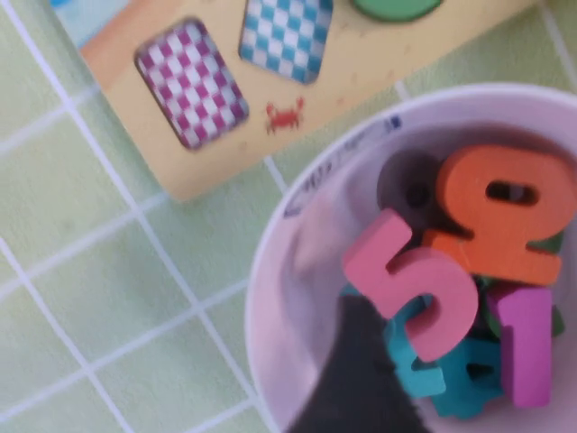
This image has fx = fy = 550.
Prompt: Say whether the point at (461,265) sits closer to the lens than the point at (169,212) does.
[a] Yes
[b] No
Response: a

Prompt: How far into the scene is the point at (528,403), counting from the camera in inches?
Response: 6 inches

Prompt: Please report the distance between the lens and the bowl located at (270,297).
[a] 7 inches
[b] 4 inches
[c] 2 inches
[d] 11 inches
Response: a

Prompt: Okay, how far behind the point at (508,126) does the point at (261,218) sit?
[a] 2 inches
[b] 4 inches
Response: a

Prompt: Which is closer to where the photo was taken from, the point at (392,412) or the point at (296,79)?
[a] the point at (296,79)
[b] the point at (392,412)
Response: b

